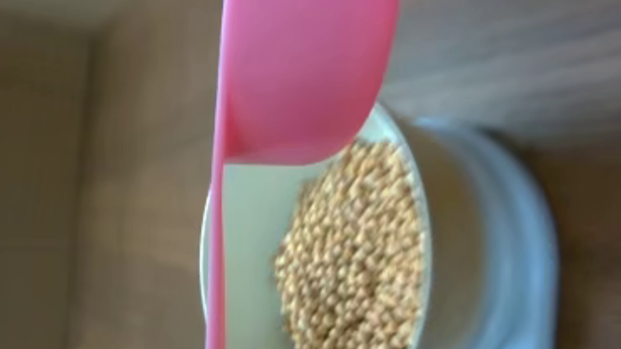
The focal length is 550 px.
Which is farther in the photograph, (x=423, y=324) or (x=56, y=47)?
(x=56, y=47)

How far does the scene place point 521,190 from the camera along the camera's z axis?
265mm

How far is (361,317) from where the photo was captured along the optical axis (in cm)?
28.4

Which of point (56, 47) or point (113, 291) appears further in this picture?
point (56, 47)

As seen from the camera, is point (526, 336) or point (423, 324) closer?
point (423, 324)

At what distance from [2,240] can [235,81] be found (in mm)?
914

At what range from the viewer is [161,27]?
684mm

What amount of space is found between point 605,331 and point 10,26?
0.94m

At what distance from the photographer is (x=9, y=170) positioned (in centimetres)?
86.4

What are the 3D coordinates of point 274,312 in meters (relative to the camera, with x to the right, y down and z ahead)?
(-0.022, 0.084, 0.327)

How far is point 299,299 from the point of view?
0.31m

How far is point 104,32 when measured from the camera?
2.933ft

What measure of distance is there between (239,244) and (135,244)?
0.41 meters

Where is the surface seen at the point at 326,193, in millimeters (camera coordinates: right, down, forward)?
(8, 11, 315)

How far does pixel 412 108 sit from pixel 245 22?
25.3 centimetres

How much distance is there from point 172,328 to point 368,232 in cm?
36.9

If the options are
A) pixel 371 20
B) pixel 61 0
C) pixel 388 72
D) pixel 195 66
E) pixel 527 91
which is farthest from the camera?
pixel 61 0

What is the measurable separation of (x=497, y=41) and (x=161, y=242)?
0.44 meters

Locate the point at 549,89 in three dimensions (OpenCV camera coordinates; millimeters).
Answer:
(111, -40, 283)

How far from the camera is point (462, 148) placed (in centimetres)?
27.0

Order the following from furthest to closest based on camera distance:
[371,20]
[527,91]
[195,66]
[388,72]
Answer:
[195,66] → [388,72] → [527,91] → [371,20]

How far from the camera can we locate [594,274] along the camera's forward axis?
0.841 feet

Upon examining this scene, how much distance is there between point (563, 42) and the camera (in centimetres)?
28.1
